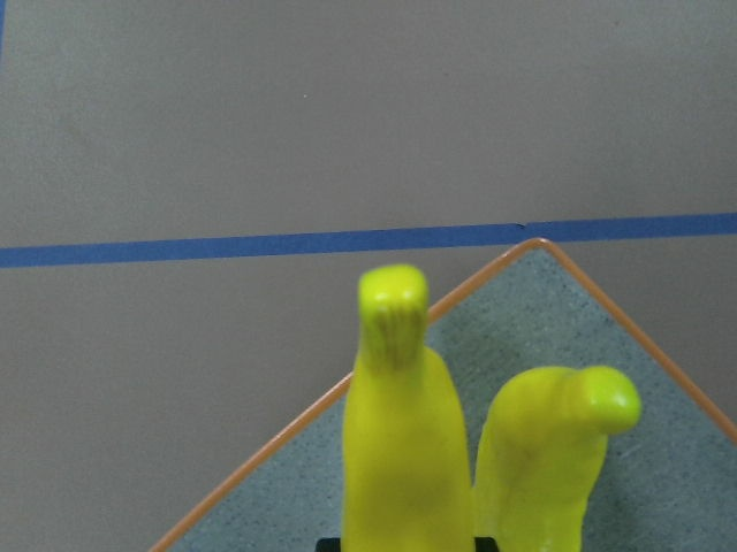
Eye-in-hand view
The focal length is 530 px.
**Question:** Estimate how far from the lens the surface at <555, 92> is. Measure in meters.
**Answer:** That's 0.26 meters.

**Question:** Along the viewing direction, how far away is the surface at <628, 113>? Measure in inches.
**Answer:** I'd estimate 10 inches.

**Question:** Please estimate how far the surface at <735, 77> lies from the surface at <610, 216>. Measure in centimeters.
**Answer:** Somewhere around 9 centimeters.

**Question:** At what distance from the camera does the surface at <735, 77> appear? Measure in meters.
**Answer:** That's 0.25 meters.

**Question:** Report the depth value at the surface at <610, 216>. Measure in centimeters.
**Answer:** The surface at <610, 216> sits about 25 centimeters away.

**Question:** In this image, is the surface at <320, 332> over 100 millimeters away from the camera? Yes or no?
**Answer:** Yes.

